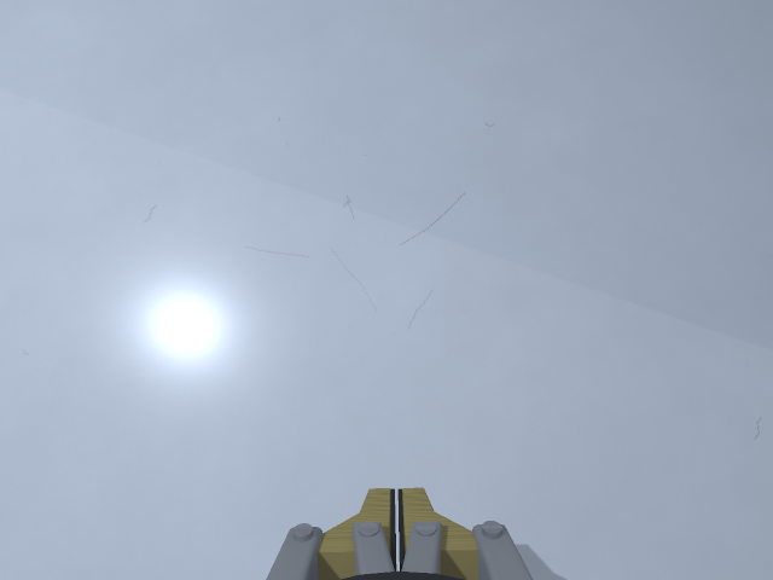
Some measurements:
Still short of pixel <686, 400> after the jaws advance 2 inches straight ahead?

yes

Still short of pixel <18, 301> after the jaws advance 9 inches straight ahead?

no

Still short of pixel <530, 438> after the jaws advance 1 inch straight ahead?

yes

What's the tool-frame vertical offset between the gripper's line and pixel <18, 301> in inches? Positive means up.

+1.6

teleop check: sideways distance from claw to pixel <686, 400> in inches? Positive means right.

+4.8

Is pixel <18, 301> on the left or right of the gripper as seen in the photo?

left

